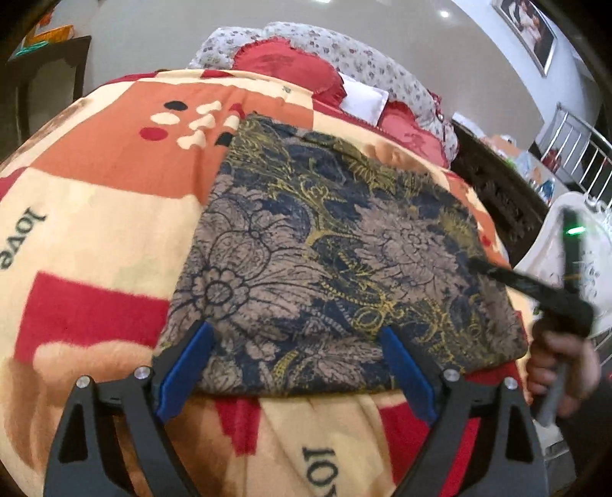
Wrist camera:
Input: How much distance separates the camera from pixel (432, 259), in cm? A rough figure will do. Leave out the unit.
Output: 21
Input: Find a blanketed bed. Give the pixel, then the depth in cm.
Output: (96, 229), 11 cm
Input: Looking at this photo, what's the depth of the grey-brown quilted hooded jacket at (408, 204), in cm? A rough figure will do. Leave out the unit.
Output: No grey-brown quilted hooded jacket visible.
Input: In this picture, how far from the camera is pixel (212, 356), in cm? A rough figure will do. Leave out the unit.
Output: 10
Input: Point to a floral cloth, then give the depth in cm.
Output: (337, 267), 16 cm
